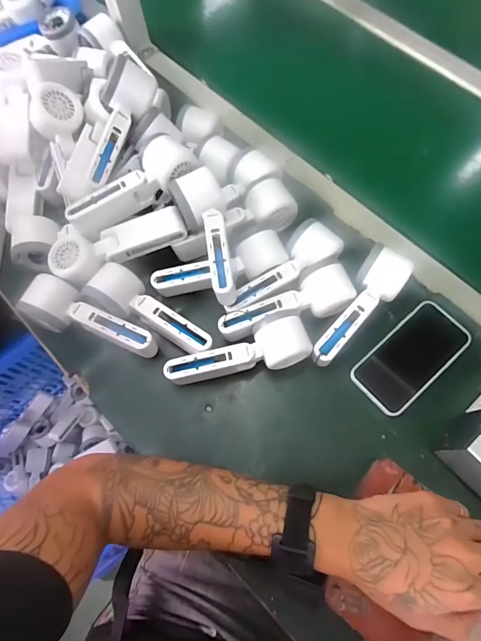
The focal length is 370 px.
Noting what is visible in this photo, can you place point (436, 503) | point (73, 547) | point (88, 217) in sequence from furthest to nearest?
1. point (88, 217)
2. point (436, 503)
3. point (73, 547)

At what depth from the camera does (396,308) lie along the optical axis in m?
0.459

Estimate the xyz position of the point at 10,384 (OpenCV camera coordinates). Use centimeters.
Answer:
(-51.7, 14.6, 85.3)

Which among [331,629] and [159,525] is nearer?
[159,525]

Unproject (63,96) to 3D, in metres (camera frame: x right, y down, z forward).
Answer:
(-0.217, -0.275, 0.480)

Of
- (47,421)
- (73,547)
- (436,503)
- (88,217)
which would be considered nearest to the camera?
(73,547)

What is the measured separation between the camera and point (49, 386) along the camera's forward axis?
982mm

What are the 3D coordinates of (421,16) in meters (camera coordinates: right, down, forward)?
(0.499, -0.835, 1.036)

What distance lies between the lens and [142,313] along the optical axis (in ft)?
1.427

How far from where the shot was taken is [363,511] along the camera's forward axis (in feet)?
0.980

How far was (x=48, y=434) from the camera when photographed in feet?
2.978

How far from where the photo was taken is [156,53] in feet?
2.106

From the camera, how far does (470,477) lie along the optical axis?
1.194 ft

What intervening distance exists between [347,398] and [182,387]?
0.195m

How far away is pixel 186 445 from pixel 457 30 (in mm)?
1363

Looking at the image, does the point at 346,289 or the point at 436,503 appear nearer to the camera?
the point at 436,503

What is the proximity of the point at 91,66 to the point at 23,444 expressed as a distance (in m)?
0.806

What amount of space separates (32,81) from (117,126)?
0.444 feet

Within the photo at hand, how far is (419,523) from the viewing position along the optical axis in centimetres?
28.1

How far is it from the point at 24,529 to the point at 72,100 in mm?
483

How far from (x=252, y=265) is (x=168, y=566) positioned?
1.399 ft

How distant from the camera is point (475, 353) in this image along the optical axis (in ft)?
1.412

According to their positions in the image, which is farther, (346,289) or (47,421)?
(47,421)
